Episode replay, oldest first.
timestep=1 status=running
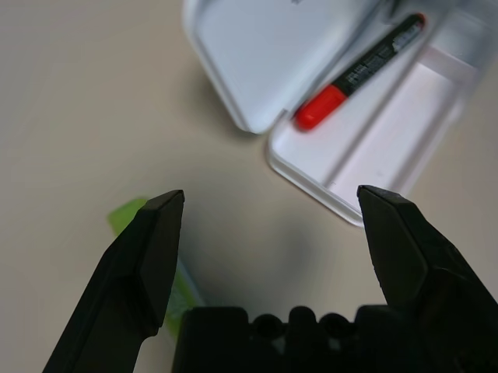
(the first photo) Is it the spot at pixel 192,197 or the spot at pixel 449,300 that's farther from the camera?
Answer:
The spot at pixel 192,197.
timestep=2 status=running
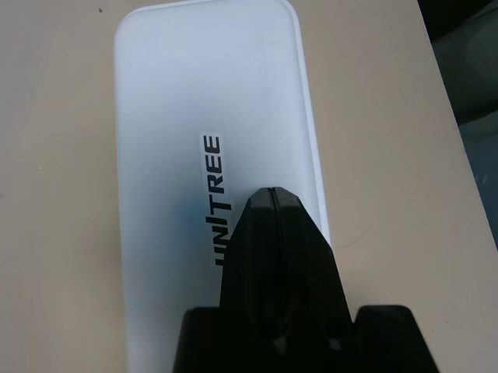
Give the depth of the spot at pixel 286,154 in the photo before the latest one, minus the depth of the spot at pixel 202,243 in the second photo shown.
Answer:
8.2 cm.
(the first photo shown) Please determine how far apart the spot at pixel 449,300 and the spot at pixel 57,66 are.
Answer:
25.7 cm.
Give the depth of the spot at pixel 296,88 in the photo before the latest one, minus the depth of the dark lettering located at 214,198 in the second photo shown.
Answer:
8.1 cm.
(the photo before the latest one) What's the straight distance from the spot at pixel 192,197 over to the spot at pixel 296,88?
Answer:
9.7 cm.
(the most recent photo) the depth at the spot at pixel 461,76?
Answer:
29.6 cm.
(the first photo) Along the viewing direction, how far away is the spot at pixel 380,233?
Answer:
10.1 cm.
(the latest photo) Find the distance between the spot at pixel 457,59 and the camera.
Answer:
29.8 cm.
